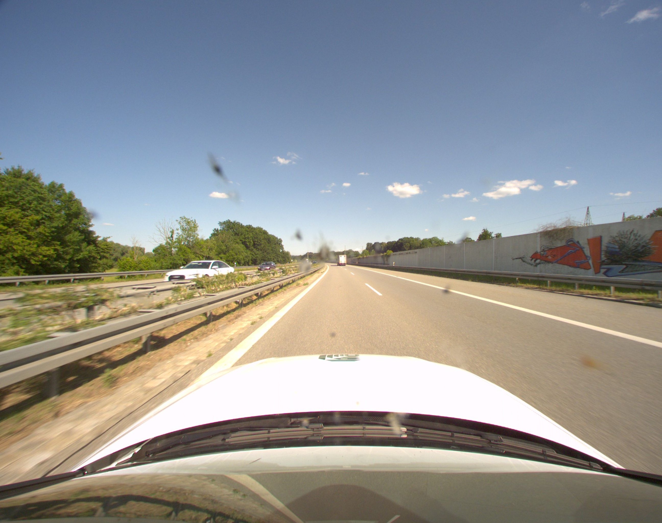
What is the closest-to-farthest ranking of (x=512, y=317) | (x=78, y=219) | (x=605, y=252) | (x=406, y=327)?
(x=406, y=327), (x=512, y=317), (x=605, y=252), (x=78, y=219)

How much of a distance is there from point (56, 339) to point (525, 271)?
64.4 feet

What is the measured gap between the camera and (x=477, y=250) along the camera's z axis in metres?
20.6

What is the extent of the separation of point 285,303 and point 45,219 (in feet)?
107

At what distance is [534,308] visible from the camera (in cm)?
740

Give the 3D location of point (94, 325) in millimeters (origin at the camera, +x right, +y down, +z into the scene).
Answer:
(-2965, 791, 3044)

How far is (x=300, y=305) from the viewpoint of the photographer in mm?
8834

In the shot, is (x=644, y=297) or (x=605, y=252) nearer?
(x=644, y=297)

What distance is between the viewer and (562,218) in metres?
13.1

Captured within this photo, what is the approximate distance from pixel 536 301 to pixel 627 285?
3.07 m

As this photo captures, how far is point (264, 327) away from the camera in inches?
233

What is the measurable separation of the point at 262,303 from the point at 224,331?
3593 millimetres

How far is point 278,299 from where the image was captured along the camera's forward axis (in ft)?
34.8

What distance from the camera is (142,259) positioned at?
46.8m

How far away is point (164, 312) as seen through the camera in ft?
12.7

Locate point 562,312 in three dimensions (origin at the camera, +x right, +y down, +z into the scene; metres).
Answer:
(6.14, 1.41, 6.70)

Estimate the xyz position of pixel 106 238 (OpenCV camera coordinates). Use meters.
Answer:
(-38.17, -3.59, 41.21)

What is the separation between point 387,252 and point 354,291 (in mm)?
38981

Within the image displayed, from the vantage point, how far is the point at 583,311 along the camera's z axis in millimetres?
6848

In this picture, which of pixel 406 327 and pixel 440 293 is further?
pixel 440 293

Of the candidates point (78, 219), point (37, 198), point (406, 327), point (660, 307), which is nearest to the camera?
point (406, 327)

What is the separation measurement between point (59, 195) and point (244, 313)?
39.7 meters

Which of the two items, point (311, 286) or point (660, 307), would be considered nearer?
point (660, 307)
